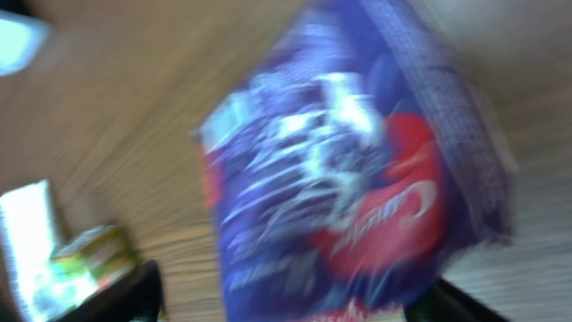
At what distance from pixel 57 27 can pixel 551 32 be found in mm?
354

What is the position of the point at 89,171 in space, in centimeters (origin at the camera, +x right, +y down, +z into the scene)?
(-20.0, 1.1, 32.3)

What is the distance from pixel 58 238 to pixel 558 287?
18.25 inches

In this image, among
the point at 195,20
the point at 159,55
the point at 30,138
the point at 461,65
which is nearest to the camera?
the point at 461,65

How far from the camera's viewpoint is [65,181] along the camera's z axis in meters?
0.349

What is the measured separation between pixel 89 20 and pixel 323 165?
0.810 feet

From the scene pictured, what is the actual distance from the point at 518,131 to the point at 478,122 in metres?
0.018

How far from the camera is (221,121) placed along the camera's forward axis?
168 millimetres

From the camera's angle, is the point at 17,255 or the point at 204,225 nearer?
the point at 204,225

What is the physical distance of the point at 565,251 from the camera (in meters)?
0.162

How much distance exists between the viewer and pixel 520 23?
14.4 cm

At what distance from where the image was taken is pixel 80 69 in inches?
11.15

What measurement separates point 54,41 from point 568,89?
0.374 meters

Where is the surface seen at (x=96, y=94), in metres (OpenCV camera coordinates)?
(-0.169, -0.059, 0.283)

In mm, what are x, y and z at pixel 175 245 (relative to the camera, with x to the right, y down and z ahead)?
(-102, 79, 297)

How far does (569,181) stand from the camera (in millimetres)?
153

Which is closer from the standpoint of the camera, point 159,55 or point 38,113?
point 159,55

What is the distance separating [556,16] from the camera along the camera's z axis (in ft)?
0.454

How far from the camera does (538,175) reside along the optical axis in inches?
6.22

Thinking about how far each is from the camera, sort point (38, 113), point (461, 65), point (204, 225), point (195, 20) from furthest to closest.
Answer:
point (38, 113), point (204, 225), point (195, 20), point (461, 65)

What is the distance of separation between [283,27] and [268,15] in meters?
0.012

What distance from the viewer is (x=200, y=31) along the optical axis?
21.7 centimetres

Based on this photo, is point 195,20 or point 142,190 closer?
point 195,20
